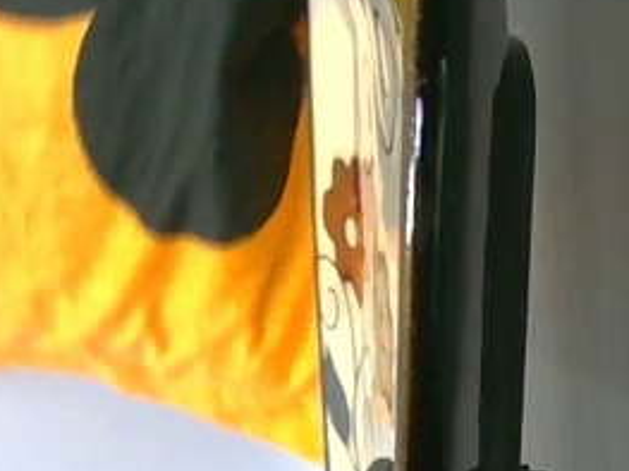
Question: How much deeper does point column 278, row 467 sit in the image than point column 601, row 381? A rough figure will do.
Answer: Around 0.39 meters, I think.

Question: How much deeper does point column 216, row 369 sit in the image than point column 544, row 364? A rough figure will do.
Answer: Around 0.17 meters, I think.

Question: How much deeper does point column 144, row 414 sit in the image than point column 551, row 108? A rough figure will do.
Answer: Around 0.36 meters, I think.

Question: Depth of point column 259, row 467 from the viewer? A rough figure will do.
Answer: Point column 259, row 467 sits about 0.70 meters away.

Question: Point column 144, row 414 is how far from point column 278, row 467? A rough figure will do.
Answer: approx 0.11 meters

